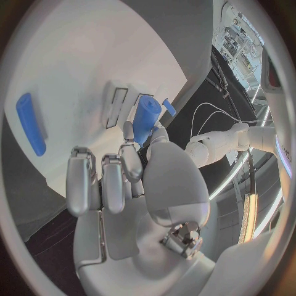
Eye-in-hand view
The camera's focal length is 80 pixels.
Estimate how far from the lens the point at 209,139 is. Use millimetres. Roughly is fine.
280 mm.
Ranking the point at 205,155 and the point at 132,113 by distance from the camera, which comes out farther?
The point at 205,155.
Can you tell how far the point at 99,153 is from the camera in millimetres? Roughly is fine.
175 mm.
